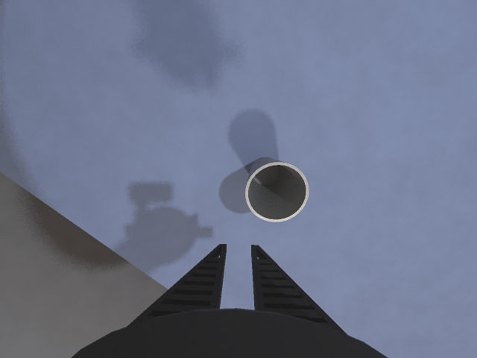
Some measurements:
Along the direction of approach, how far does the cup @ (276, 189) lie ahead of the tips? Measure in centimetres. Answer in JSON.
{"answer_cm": 16.8}
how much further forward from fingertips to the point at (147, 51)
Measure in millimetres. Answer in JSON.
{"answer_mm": 197}
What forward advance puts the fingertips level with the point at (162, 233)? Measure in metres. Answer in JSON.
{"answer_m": 0.200}
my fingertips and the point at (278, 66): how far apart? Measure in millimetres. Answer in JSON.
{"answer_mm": 256}
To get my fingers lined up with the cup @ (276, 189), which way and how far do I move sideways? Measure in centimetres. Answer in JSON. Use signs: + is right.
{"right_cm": 5.2}
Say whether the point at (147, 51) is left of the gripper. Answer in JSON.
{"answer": true}
